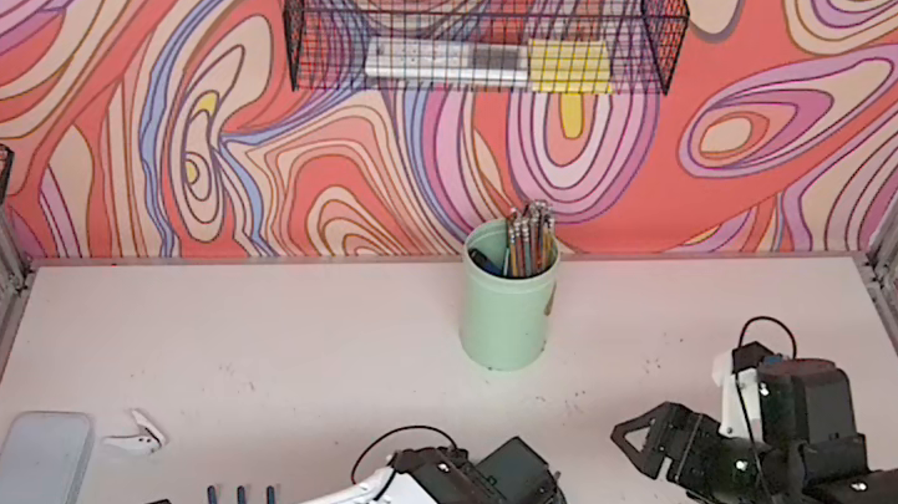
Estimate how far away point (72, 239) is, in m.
1.25
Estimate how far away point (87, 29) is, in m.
1.01
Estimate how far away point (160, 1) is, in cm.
99.4
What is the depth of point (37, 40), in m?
1.01
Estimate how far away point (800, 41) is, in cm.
104.2
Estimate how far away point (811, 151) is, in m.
1.14
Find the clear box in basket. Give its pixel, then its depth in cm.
(483, 61), 83.5 cm
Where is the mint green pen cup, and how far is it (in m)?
(510, 266), 1.063 m
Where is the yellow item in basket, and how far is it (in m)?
(578, 65), 0.936 m
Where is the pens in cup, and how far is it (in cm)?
(528, 242), 102.5 cm
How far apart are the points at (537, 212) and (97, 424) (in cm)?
56.2
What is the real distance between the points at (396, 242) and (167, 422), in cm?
40.0
